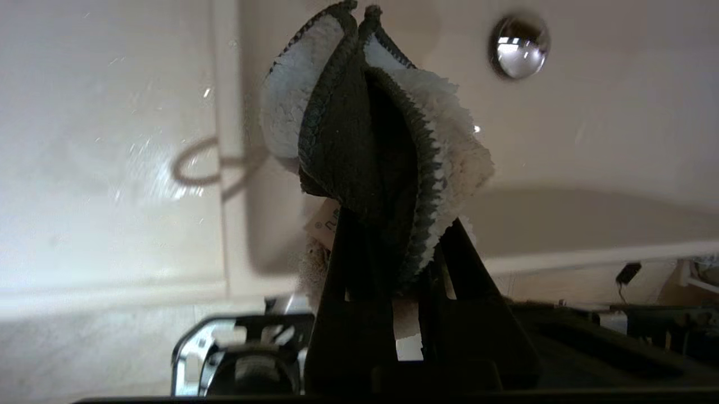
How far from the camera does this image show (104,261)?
288 millimetres

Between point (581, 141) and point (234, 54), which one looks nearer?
point (234, 54)

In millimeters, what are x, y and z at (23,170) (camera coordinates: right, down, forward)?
(-248, -28, 265)

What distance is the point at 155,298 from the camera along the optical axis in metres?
0.30

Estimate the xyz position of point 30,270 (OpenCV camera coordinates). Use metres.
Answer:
(-0.254, 0.048, 0.276)

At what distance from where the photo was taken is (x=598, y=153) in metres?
0.42

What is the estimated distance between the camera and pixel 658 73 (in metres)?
0.42

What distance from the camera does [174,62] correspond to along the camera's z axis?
0.28 meters

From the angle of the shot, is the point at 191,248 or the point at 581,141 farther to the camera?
the point at 581,141

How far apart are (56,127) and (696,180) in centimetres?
67.3

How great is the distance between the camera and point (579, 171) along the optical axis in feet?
1.37

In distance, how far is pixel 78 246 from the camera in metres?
0.28

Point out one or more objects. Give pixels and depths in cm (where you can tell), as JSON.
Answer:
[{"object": "chrome drain plug", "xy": [519, 45], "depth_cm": 37.0}, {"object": "towel", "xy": [371, 134]}]

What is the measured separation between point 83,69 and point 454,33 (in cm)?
31.5

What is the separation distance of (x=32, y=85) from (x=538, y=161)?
0.46 meters

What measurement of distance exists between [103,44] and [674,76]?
0.58 metres

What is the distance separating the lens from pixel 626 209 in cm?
43.9
